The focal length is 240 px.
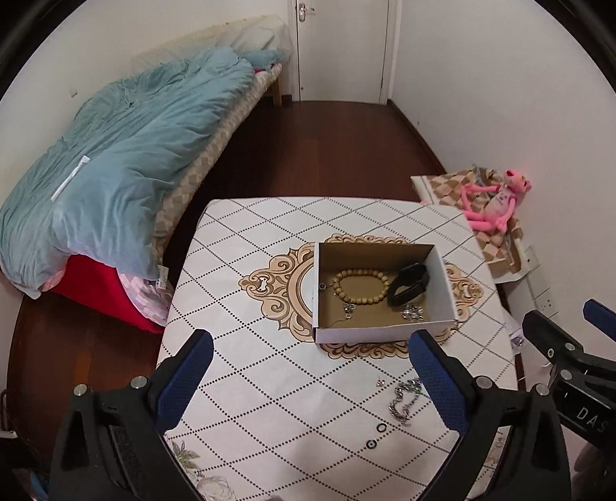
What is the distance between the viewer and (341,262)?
35.8cm

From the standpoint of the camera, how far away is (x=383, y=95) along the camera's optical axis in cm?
196.5

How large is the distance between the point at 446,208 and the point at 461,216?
0.124 ft

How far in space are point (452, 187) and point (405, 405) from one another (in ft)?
2.851

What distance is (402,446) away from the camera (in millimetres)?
216

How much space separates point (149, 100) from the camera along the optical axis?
958 mm

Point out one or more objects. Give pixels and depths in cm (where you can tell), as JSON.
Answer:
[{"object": "blue quilt", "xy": [123, 163], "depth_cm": 35.9}, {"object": "black band", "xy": [409, 284]}, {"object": "table", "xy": [269, 387], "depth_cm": 27.5}, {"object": "open cardboard box", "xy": [379, 333], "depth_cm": 27.0}, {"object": "wooden bead bracelet", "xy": [360, 286]}, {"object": "silver chain", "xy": [404, 399]}]

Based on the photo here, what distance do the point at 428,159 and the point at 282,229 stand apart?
1.430 m

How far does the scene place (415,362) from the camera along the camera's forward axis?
0.326 feet

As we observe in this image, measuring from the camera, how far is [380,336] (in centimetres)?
28.3

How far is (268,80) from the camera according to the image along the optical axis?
1.298 metres

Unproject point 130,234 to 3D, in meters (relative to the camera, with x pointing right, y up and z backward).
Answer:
(-0.319, 0.032, -0.349)

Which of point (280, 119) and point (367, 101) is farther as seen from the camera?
point (367, 101)

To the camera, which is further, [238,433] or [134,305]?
[134,305]

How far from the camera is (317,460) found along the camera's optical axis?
213mm

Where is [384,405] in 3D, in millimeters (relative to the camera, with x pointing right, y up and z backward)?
(99, -200, -255)

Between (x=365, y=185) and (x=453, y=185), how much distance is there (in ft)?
1.622

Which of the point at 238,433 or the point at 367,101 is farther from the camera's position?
the point at 367,101
